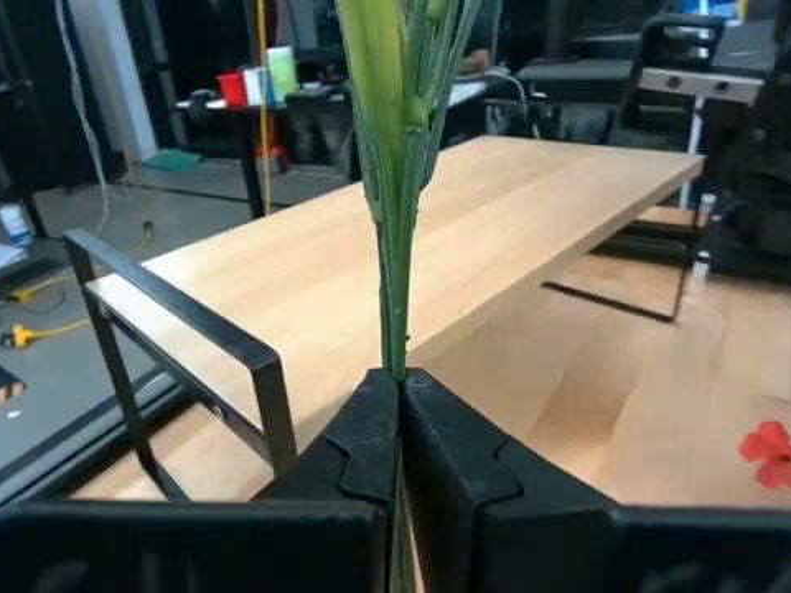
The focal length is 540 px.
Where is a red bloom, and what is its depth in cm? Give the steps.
Pixel: (767, 447)
Opposite edges: (768, 487), (790, 437)
Span in pixels = √((790 - 768)² + (487 - 437)²) = 55 px
True span ≈ 3.0 cm
Depth = focal length · true span / span in pixels = 540 · 3.0 / 55 = 29.5 cm
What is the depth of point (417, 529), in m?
0.085
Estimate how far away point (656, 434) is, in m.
0.361
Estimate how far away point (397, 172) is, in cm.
9.8
